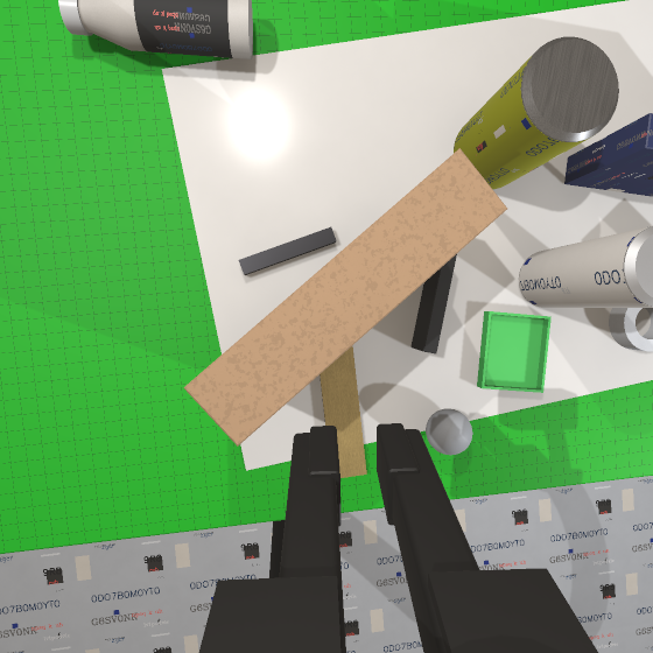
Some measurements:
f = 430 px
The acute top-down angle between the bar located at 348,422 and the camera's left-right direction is 84°.
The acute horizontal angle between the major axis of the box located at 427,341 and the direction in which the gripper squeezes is 77°.
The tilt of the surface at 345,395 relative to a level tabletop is 0°.
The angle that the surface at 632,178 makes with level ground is 90°.
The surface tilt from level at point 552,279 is 90°.
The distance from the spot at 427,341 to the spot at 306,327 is 6.3 inches.
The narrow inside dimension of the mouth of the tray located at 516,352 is 2.2 inches.
